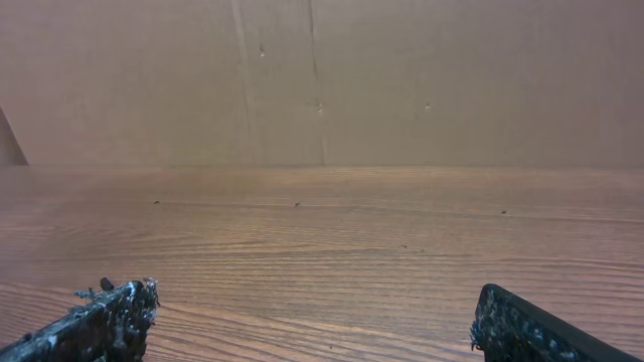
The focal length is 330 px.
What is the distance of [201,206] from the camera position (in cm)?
55.1

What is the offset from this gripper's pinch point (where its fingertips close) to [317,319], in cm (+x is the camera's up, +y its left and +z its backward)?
(-10.1, 0.2, -22.1)

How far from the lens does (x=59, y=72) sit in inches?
28.43

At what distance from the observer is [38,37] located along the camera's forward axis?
0.699 metres

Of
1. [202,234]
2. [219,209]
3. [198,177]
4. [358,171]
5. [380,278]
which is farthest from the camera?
[198,177]

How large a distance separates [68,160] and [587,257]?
105.4 cm

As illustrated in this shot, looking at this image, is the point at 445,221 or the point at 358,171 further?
the point at 358,171

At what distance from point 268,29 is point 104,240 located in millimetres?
435

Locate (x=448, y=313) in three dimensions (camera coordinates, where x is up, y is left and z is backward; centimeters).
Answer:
(-12.6, -12.2, -30.6)

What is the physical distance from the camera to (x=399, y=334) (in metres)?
0.292

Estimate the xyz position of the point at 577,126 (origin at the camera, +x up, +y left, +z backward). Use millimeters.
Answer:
(86, -416, -522)

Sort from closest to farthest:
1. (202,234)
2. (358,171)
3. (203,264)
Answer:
(203,264) → (202,234) → (358,171)

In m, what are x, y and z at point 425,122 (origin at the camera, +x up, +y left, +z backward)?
(0.101, -0.187, -0.577)

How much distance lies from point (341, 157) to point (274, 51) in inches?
9.14

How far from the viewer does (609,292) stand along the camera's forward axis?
0.309m

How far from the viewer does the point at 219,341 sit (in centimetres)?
30.4

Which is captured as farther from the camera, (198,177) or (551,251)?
(198,177)

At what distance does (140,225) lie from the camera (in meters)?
0.516

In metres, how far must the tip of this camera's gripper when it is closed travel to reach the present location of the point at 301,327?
0.240

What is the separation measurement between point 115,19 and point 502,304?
2.609 feet

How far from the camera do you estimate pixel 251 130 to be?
2.183 feet

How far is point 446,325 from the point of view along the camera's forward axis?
295 millimetres

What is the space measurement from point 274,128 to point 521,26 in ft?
1.462

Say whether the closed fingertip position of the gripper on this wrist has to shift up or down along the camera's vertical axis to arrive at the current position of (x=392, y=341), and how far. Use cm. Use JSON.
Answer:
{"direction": "down", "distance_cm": 10.8}

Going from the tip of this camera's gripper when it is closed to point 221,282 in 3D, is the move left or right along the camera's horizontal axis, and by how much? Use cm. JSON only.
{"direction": "left", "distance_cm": 11.3}

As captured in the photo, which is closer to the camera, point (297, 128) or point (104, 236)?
point (104, 236)

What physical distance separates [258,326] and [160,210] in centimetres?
33.2
